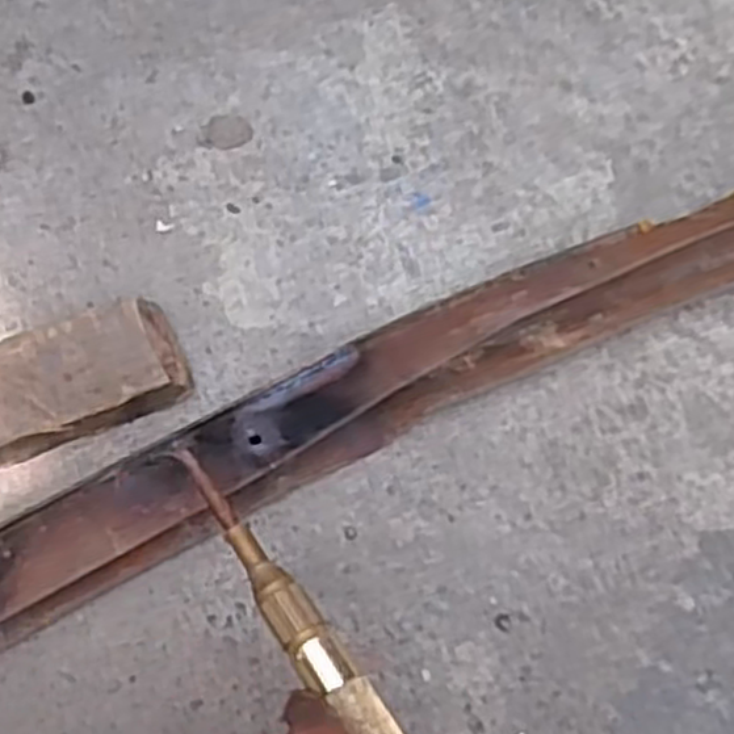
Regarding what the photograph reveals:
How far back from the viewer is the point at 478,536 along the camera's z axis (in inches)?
25.81

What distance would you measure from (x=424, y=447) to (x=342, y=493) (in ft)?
0.213

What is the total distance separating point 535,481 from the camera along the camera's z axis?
67.8 cm

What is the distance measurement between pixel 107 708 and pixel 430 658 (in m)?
0.191

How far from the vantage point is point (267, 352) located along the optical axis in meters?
0.683

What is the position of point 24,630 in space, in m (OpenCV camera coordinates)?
(-0.201, 0.155, 0.569)

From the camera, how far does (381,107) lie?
79.4cm

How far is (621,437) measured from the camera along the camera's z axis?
2.314 ft

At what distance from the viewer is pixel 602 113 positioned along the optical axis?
0.832 m

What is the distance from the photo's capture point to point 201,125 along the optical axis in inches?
29.78

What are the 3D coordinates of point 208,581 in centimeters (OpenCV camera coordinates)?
(-9.9, 13.0, 61.1)

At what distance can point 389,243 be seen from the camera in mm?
741

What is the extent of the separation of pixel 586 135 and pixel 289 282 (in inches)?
10.72

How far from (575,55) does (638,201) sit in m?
0.142

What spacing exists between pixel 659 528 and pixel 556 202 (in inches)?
9.80

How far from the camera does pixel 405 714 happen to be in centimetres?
59.9

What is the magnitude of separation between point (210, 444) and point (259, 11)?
1.325 feet

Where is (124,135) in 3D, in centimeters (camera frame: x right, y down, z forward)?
(-18.5, -17.6, 74.2)
